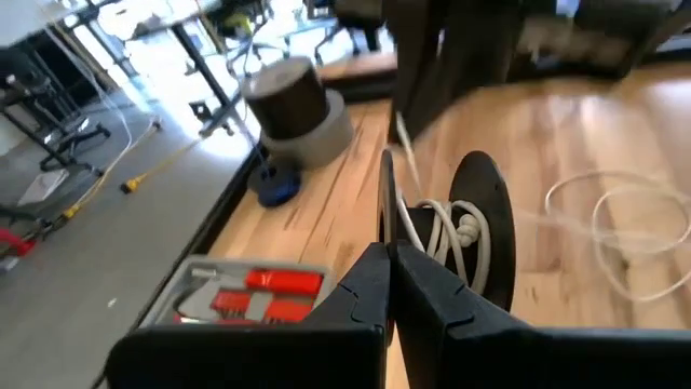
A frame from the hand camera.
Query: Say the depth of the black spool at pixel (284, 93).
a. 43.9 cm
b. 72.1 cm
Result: a.
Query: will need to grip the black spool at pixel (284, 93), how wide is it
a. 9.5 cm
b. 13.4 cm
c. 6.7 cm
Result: a.
